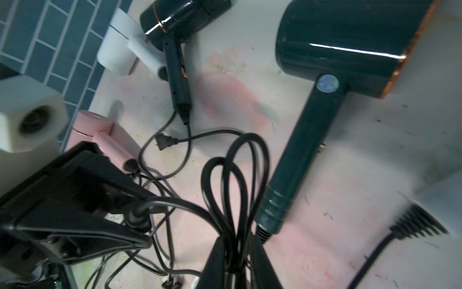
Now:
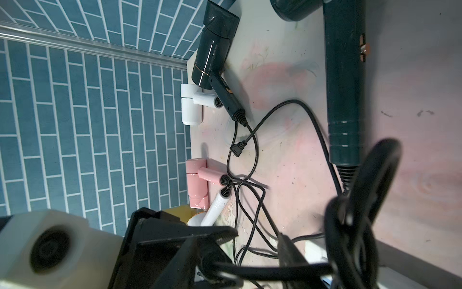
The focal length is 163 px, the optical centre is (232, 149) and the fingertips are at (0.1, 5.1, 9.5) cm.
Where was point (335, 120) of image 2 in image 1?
[274, 188]
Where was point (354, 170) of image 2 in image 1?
[268, 236]
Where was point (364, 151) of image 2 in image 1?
[282, 225]
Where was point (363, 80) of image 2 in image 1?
[308, 171]
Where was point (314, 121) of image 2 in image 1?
[255, 168]
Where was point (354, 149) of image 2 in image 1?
[276, 220]
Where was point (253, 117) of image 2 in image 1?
[198, 121]
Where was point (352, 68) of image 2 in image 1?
[306, 157]
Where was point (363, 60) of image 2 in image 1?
[315, 155]
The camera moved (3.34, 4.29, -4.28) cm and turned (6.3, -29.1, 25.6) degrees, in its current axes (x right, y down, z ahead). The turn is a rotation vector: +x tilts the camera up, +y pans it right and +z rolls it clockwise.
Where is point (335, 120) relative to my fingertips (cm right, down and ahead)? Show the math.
In image 1: (274, 188)
Lens distortion: small
Corrected for the turn = (274, 188) rotated by (-6.3, 29.1, -25.6) degrees = (414, 171)
Disparity in x = 414 − 335 = 79 px
Pixels from centre = 414 − 232 = 182 px
Depth = (focal length × move right − pixels from centre × move ahead) / disparity = (163 × 3.34 − 182 × (-4.28)) / 79 = (544.42 − (-778.96)) / 79 = 1323.38 / 79 = 16.8 cm
Right of the camera ≈ 10.6 cm
Down from the camera ≈ -2.8 cm
From the fingertips = (right, down, depth) − fingertips = (10.6, -2.8, 16.8) − (0.1, 5.1, 9.5) = (10.5, -7.9, 7.3) cm
Between the fingers? no
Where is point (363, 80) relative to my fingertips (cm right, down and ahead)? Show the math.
In image 1: (308, 171)
Lens distortion: small
Corrected for the turn = (308, 171) rotated by (-6.3, 29.1, -25.6) degrees = (466, 126)
Disparity in x = 466 − 363 = 103 px
Pixels from centre = 466 − 232 = 234 px
Depth = (focal length × move right − pixels from centre × move ahead) / disparity = (163 × 3.34 − 234 × (-4.28)) / 103 = (544.42 − (-1001.52)) / 103 = 1545.94 / 103 = 15.0 cm
Right of the camera ≈ 12.1 cm
Down from the camera ≈ -5.9 cm
From the fingertips = (right, down, depth) − fingertips = (12.1, -5.9, 15.0) − (0.1, 5.1, 9.5) = (12.0, -11.0, 5.5) cm
Between the fingers? no
